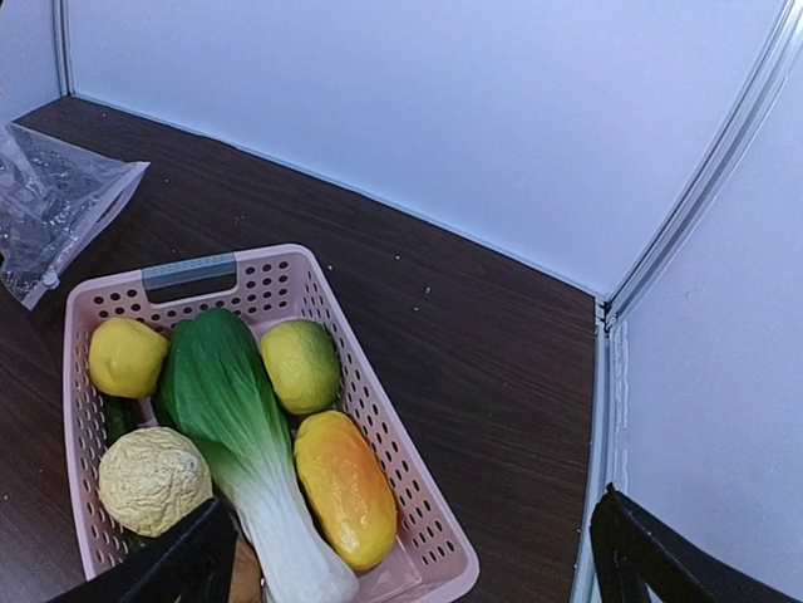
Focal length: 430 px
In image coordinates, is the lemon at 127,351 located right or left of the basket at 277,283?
left

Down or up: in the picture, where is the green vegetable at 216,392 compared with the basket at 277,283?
down

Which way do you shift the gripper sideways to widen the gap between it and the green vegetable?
right

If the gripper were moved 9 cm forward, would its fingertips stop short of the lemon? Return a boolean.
true

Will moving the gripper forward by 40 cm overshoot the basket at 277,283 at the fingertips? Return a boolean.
true

